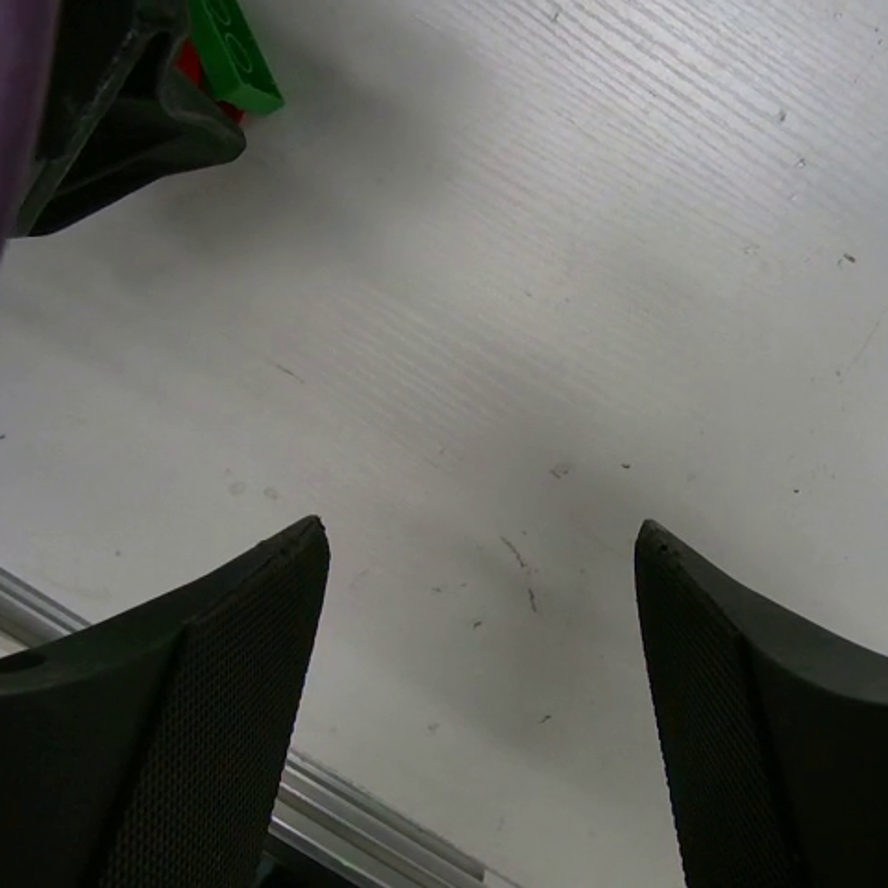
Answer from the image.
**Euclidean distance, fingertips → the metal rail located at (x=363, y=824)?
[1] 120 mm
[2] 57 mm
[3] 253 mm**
3

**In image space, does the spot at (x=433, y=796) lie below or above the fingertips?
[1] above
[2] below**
2

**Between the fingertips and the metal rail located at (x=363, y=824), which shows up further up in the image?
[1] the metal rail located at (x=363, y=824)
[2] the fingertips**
2

